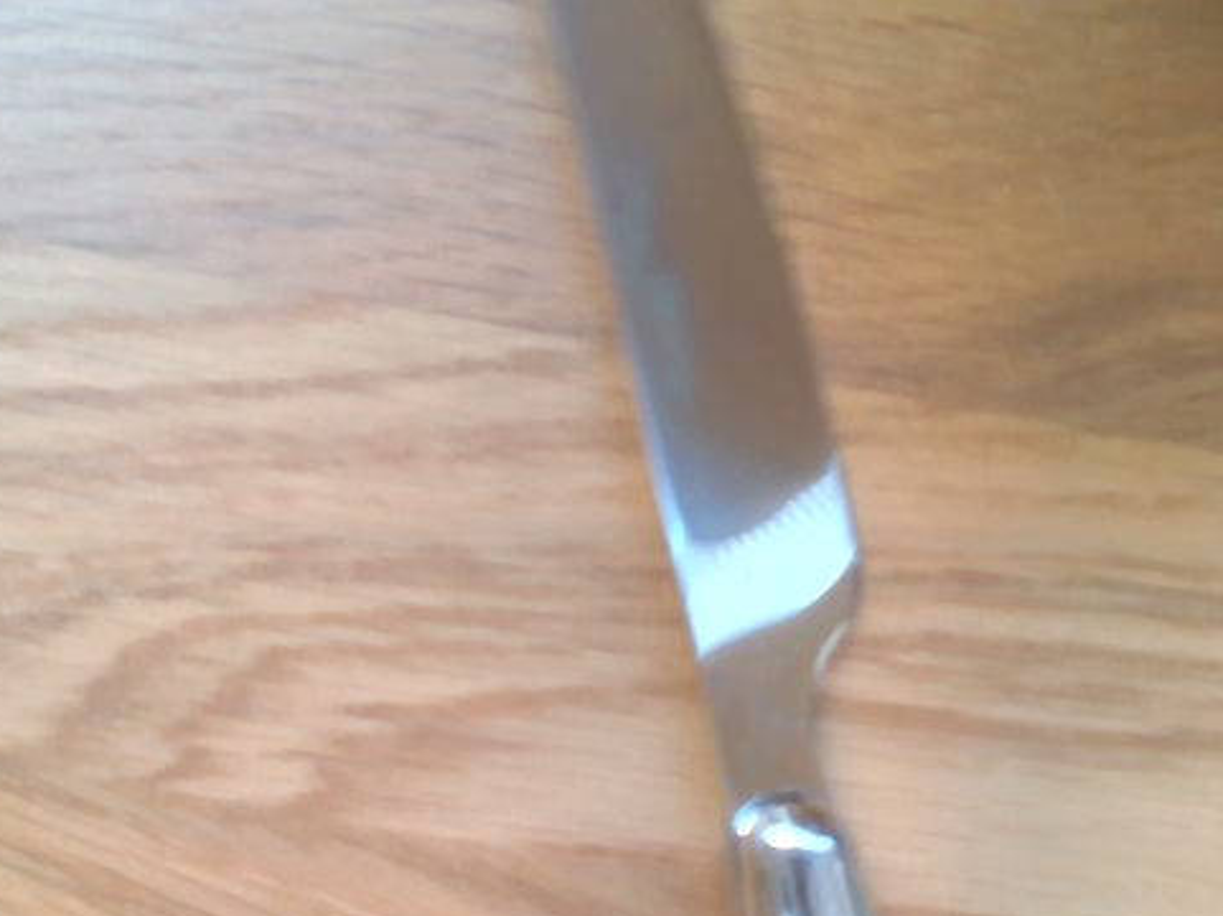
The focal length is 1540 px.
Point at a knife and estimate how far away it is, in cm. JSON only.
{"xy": [728, 390], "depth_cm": 15.9}
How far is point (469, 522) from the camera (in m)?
0.157
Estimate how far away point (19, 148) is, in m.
0.156
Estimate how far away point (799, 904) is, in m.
0.151
